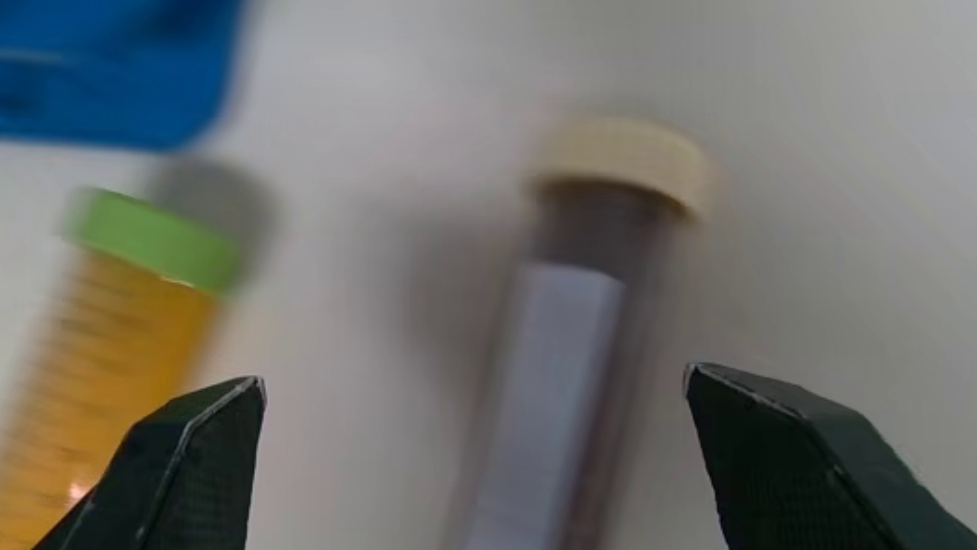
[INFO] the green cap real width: 0.012 metres
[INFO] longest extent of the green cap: 0.035 metres
